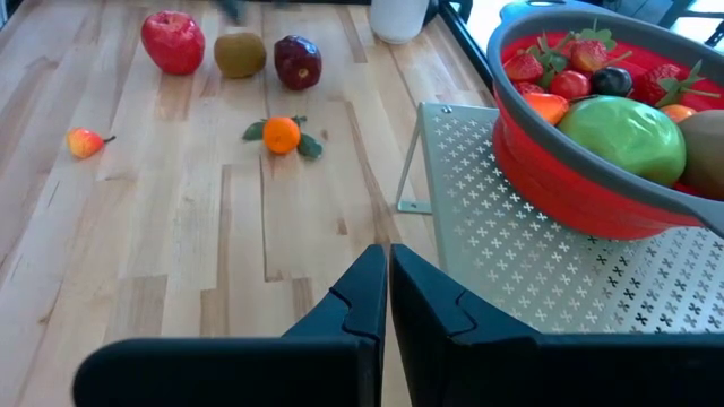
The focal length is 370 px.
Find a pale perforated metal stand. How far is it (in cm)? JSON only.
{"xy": [577, 283], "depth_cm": 22.4}
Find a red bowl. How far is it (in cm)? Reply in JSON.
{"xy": [604, 204], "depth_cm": 19.9}
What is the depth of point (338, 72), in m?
0.564
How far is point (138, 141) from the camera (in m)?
0.433
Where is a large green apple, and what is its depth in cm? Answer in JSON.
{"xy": [614, 124], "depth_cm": 21.0}
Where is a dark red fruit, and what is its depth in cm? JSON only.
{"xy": [298, 57], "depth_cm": 48.5}
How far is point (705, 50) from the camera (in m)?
0.267
